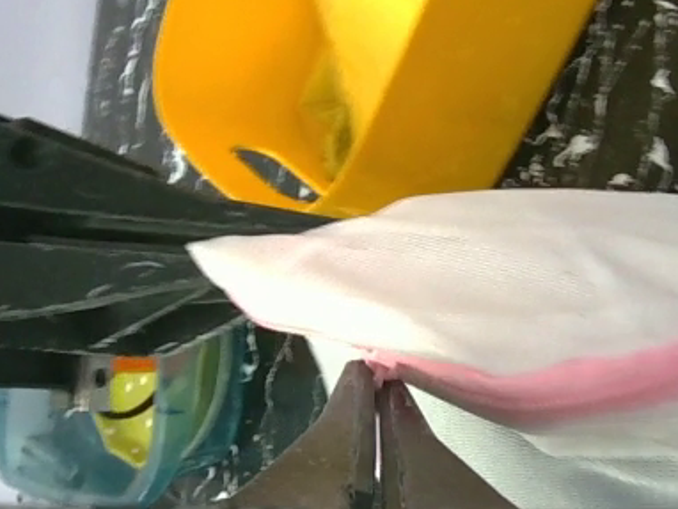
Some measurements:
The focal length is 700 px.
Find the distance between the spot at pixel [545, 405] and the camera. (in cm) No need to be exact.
approximately 13 centimeters

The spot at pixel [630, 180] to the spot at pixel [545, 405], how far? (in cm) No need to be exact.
approximately 22 centimeters

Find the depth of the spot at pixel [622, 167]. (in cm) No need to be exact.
approximately 32 centimeters

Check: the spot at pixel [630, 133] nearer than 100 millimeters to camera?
no

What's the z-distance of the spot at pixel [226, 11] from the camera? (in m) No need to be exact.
approximately 0.44 meters

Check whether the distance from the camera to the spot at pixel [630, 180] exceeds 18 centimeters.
yes

